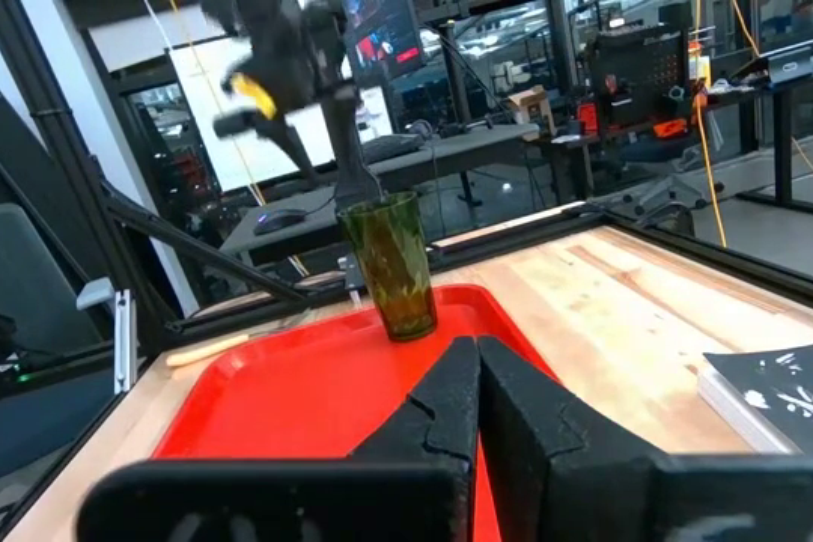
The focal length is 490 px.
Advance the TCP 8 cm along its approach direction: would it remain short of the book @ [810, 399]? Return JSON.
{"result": true}

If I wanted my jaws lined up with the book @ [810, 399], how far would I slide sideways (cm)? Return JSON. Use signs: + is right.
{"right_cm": 22.7}

